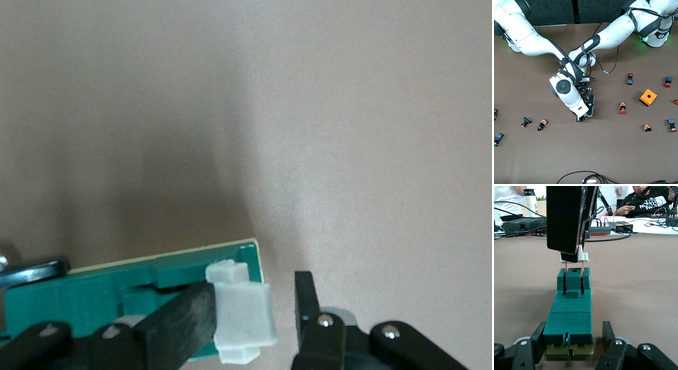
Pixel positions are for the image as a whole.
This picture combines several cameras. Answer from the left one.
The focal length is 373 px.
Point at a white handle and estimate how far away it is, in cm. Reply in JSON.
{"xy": [245, 323], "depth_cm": 14.5}
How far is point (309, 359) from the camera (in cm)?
9.3
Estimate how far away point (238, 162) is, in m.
0.21
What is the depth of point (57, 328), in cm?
10.9
